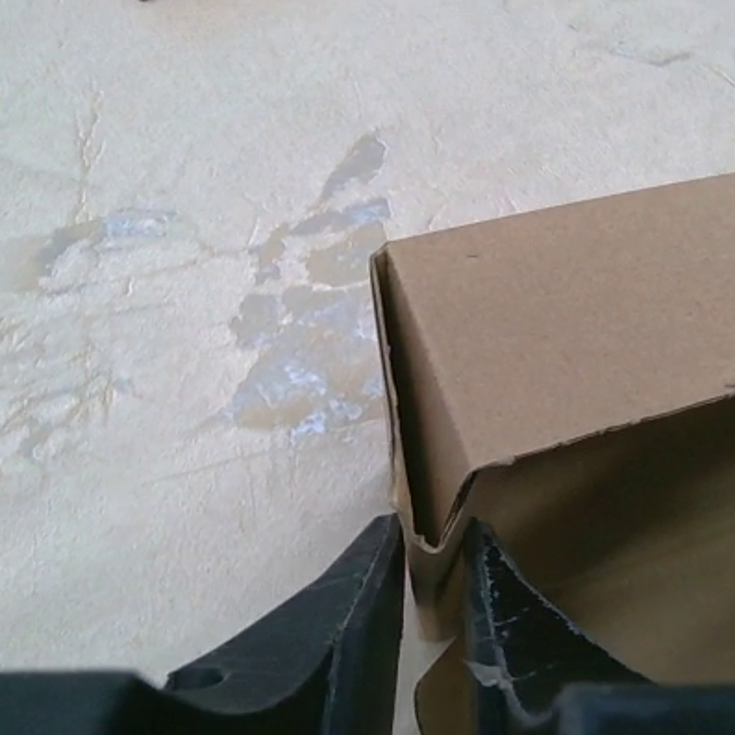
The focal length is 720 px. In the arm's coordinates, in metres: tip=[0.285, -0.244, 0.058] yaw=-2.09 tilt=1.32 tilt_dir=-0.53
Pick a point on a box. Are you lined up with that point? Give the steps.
Box: at (674, 386)
Where the gripper would land if lowered vertically: (434, 538)
Gap right in the picture ~ 0.036 m
Gap up in the picture ~ 0.008 m
Picture right, in the arm's axes = (cos(yaw), sin(yaw)) = (cos(-2.09), sin(-2.09)) = (-0.496, -0.868)
Picture up, in the arm's axes = (-sin(yaw), cos(yaw)) = (0.868, -0.496)
Move = gap right * picture right + gap up * picture up = 0.036 * (-0.496, -0.868) + 0.008 * (0.868, -0.496) = (-0.011, -0.035) m
Target = tip + move = (0.285, -0.244) + (-0.011, -0.035) = (0.274, -0.279) m
Length of the move = sqrt((-0.011)**2 + (-0.035)**2) = 0.037 m
Lined up (within 0.02 m)? 0.037 >= 0.02, so no
